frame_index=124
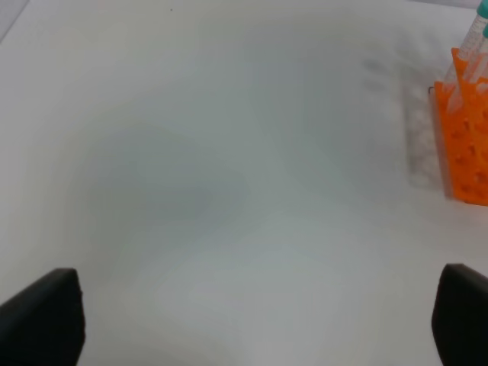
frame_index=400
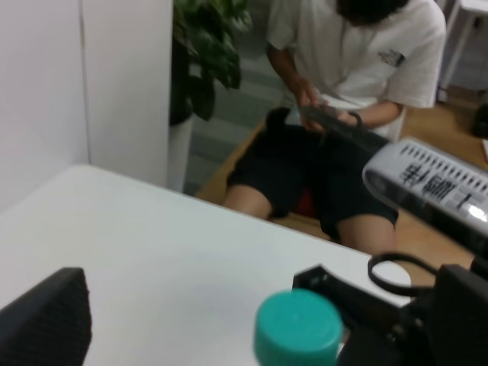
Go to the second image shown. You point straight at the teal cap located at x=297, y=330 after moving 12 millimeters to the right and 22 millimeters down.
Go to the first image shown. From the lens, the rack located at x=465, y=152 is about 473 millimeters away.
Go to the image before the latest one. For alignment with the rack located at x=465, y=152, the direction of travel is right.
